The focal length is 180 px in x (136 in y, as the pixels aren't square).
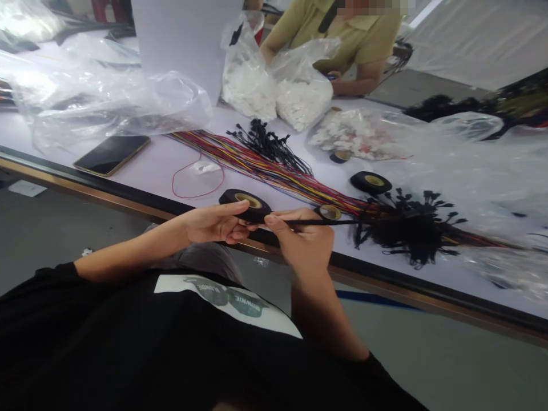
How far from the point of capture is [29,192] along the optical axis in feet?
1.97

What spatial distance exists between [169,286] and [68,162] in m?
0.34

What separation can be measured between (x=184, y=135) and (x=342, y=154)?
16.13 inches

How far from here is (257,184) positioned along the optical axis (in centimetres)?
39.2

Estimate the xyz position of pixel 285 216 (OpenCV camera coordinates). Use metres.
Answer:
(0.011, 0.017, 0.233)

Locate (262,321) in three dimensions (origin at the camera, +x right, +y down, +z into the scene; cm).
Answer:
(-1.3, 16.1, 20.2)

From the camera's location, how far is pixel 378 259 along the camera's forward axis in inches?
16.36

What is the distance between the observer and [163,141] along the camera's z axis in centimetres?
35.5

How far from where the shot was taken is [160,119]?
347mm

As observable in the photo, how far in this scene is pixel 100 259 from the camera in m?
0.17

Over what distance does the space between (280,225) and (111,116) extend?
1.466ft

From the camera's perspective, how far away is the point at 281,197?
15.71 inches

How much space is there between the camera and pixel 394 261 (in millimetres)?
434

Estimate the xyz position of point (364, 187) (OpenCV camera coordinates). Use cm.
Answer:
(19.5, -5.6, 53.8)

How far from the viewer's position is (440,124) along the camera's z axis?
0.56 metres
